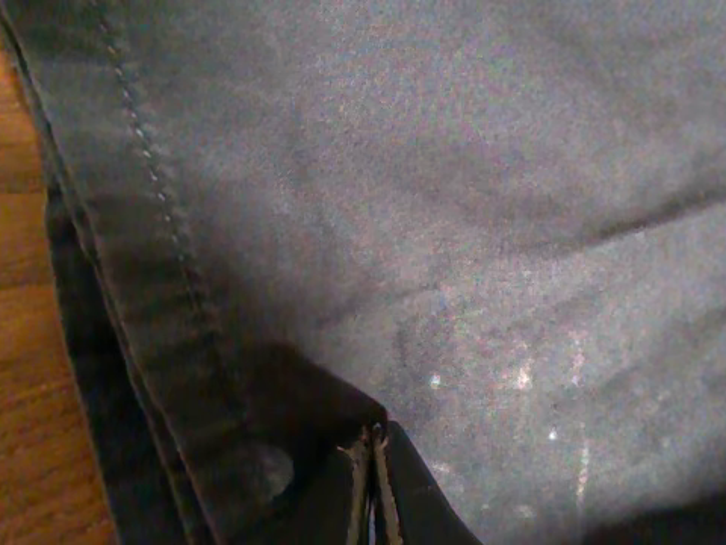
Question: what's the real distance the spot near (519, 227) to pixel (262, 510)
Give it in centimeters. No need to be exact.
Answer: 8 cm

Question: Is pixel (298, 305) at less than 20 cm from the camera? Answer yes or no.
Answer: yes

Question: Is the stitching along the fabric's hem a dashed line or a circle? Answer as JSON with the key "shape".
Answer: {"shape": "dashed line"}

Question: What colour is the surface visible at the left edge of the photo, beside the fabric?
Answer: The surface at the left edge is brown.

Question: Tell me the distance from the viewpoint to the spot near (519, 227). Give it in centimeters. No need to be exact.
Answer: 12 cm

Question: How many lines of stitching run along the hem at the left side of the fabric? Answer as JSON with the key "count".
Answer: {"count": 1}

